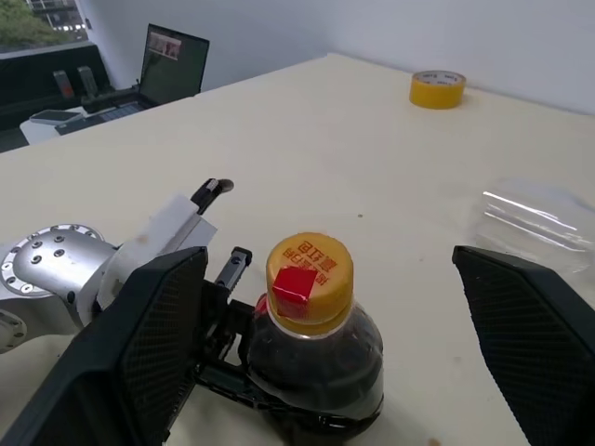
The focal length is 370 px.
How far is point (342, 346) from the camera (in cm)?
14.5
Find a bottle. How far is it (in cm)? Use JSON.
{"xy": [314, 350], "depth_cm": 14.1}
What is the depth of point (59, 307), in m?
0.202
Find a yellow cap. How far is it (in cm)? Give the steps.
Location: (310, 264)
Endpoints: (310, 232), (310, 334)
Size in the image = 334 - 232 = 102 px
Actual size: about 3.7 cm
Distance from the camera = focal length * actual size / size in the image = 370 * 3.7 / 102 = 13.4 cm
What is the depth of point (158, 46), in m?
0.956
